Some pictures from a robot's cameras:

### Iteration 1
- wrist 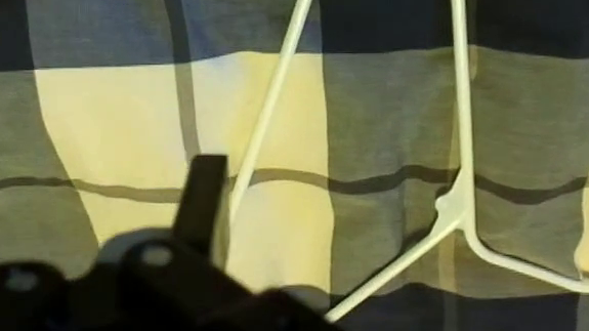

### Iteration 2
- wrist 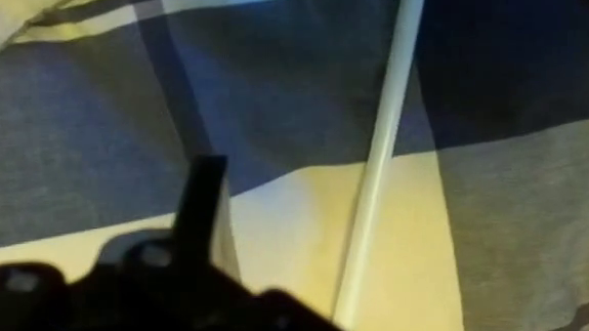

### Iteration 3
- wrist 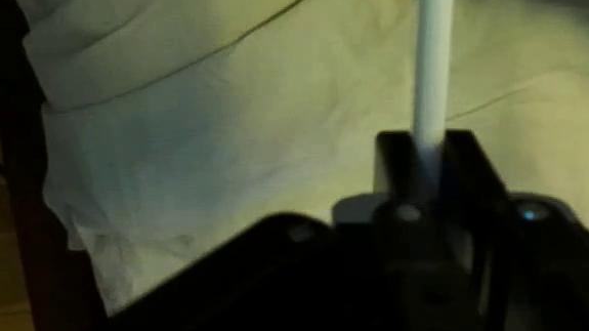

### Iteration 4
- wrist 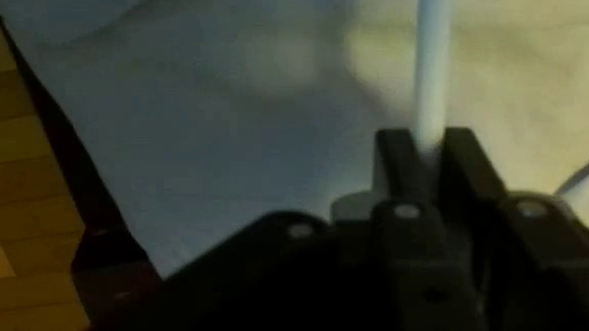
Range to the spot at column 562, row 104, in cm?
22.9
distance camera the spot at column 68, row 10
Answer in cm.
21.1
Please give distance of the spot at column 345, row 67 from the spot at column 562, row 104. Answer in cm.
6.8
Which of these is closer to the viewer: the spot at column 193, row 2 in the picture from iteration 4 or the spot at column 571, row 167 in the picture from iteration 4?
spot at column 193, row 2 in the picture from iteration 4
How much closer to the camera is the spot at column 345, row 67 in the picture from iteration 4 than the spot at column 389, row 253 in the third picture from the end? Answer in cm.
3.4
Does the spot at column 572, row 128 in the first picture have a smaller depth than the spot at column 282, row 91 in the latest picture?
nope
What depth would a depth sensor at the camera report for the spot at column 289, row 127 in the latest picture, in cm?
23.1
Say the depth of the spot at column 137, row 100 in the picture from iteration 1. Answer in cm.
39.9
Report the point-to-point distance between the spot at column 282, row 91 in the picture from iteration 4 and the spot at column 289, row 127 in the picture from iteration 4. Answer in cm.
1.3
